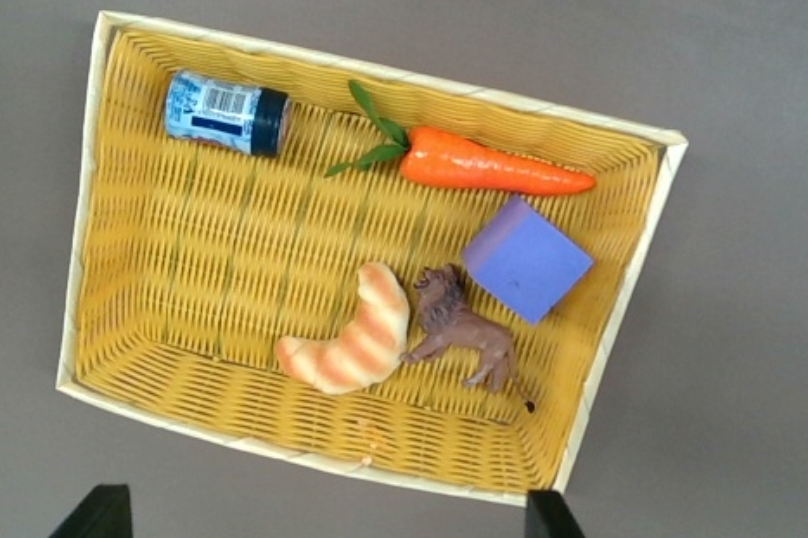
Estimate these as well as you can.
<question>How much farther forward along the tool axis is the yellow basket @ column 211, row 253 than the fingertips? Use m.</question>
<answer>The forward distance from the fingertips along the approach axis to the yellow basket @ column 211, row 253 is 0.365 meters.</answer>
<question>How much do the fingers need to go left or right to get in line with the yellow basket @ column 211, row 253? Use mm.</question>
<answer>Measured sideways from the fingers, the position of the yellow basket @ column 211, row 253 is 117 millimeters to the left.</answer>
